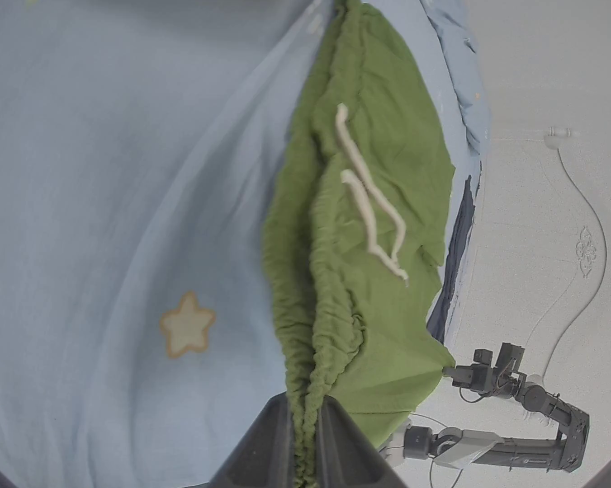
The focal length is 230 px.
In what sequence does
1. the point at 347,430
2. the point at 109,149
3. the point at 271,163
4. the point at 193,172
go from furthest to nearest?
the point at 271,163, the point at 193,172, the point at 109,149, the point at 347,430

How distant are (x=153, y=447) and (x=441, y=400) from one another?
1067 mm

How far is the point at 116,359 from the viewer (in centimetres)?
8.7

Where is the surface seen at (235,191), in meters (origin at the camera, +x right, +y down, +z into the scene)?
(-0.040, -0.031, 0.132)

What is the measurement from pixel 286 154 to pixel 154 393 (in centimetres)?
16.6

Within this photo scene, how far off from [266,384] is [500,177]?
4.582 ft

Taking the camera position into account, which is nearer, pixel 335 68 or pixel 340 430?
pixel 340 430

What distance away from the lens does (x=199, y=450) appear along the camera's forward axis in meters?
0.118

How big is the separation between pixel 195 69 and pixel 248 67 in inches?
1.39

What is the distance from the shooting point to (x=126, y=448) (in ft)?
0.270

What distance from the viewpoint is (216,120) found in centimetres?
11.7

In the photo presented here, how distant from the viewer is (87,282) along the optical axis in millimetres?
79

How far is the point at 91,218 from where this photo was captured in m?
0.079

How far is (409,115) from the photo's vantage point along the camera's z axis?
0.800 ft

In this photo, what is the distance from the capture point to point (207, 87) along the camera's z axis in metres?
0.110

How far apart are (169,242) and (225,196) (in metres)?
0.040

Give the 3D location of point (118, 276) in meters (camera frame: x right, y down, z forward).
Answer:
(-0.086, 0.013, 0.089)

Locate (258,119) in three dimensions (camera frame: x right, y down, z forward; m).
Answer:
(-0.028, -0.078, 0.136)

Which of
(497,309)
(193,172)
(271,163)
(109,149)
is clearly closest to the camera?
(109,149)

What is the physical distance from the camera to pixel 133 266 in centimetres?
9.4

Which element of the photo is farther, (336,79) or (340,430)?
(336,79)

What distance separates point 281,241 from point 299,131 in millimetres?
81

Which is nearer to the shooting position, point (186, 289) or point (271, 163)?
point (186, 289)
